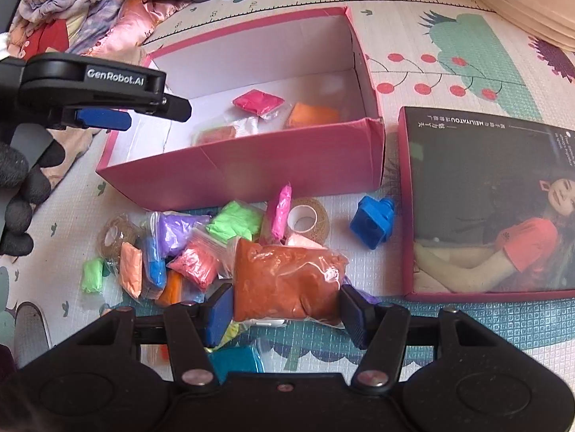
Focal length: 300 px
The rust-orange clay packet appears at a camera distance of 13cm.
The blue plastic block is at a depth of 25cm.
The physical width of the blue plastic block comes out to 4cm.
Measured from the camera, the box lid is 23cm away.
